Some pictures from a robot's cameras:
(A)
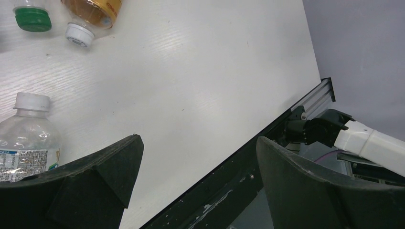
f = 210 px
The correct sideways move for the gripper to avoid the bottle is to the right.
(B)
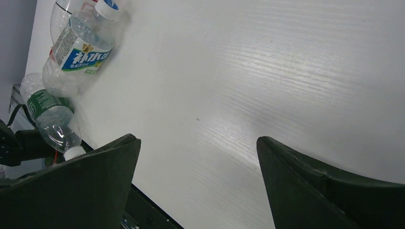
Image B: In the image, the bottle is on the left.
